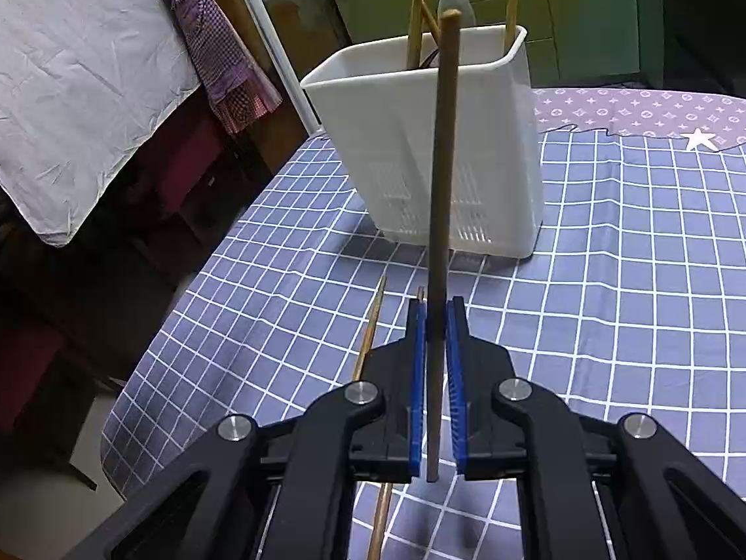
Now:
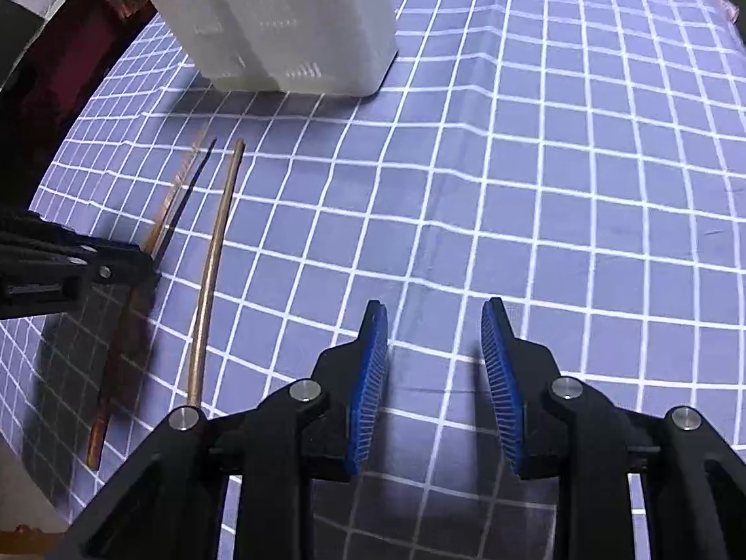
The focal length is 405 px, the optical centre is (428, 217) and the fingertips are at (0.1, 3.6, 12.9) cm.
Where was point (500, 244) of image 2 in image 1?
[630, 369]
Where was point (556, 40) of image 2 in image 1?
[660, 206]
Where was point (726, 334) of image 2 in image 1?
out of view
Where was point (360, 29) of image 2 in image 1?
[529, 212]
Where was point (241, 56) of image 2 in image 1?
[421, 219]
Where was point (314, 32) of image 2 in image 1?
[494, 212]
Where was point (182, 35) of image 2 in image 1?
[368, 194]
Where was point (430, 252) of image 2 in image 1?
[583, 377]
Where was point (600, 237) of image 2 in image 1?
[697, 358]
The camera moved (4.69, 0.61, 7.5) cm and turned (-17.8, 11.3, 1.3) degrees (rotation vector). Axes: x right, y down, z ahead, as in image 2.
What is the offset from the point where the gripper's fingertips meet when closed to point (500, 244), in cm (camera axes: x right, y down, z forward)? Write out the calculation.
Match in image 1: (630, 369)
Lens distortion: too large to triangulate
Depth by eye ~ 17.4 cm
Right of the camera = (x - centre x) * depth / focal length = (500 - 428) * 17.4 / 405 = 3.1 cm
Down from the camera = (y - centre y) * depth / focal length = (244 - 217) * 17.4 / 405 = 1.2 cm
From the fingertips = (right, down, depth) - fingertips = (3.1, 1.2, 17.4) - (0.1, 3.6, 12.9) = (3.0, -2.4, 4.5) cm
Between the fingers? no
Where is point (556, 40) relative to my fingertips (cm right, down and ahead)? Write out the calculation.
Match in image 1: (660, 206)
Lens distortion: too large to triangulate
Depth by eye ~ 23.0 cm
Right of the camera ~ 8.1 cm
Down from the camera ~ -11.1 cm
From the fingertips = (right, down, depth) - fingertips = (8.1, -11.1, 23.0) - (0.1, 3.6, 12.9) = (8.0, -14.7, 10.1) cm
Between the fingers? no
